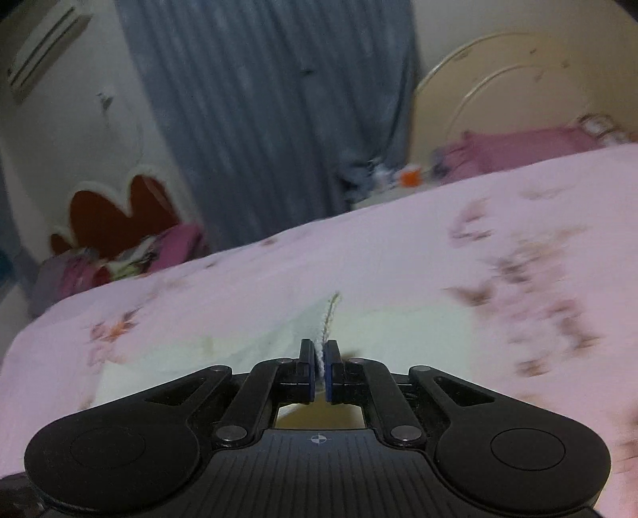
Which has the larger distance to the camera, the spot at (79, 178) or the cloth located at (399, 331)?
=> the spot at (79, 178)
